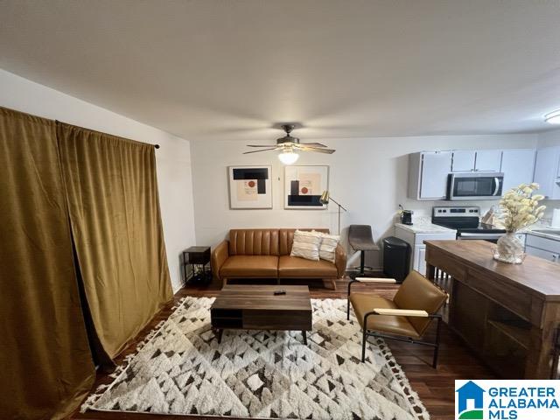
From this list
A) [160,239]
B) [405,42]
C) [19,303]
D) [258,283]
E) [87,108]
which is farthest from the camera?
[258,283]

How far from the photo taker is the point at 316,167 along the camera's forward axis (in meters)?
3.87

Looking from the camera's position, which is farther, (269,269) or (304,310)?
(269,269)

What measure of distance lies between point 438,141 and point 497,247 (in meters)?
2.52

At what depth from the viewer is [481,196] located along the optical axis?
3.39 meters

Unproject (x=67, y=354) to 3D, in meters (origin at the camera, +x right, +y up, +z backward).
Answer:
(-1.63, -1.11, -1.62)

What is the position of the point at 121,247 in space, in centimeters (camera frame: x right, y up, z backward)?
(-164, -38, -218)

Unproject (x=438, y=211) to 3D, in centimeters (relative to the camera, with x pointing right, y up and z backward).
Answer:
(283, -2, -376)

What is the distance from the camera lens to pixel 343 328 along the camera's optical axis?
7.84ft

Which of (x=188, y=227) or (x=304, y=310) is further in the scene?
(x=188, y=227)

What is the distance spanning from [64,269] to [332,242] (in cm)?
314

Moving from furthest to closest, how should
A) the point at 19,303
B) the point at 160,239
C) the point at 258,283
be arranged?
the point at 258,283 > the point at 160,239 > the point at 19,303

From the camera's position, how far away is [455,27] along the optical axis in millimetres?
1041

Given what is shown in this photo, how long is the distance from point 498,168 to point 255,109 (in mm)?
3958

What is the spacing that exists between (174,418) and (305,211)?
124 inches

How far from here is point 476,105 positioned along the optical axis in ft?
7.02

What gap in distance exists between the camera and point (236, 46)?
3.86 ft

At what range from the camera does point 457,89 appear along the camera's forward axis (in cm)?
176

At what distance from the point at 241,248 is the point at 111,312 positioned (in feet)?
6.84

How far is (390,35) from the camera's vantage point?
1.10m

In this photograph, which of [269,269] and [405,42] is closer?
[405,42]

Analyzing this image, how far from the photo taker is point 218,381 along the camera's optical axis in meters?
1.75

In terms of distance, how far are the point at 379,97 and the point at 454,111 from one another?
1107 millimetres
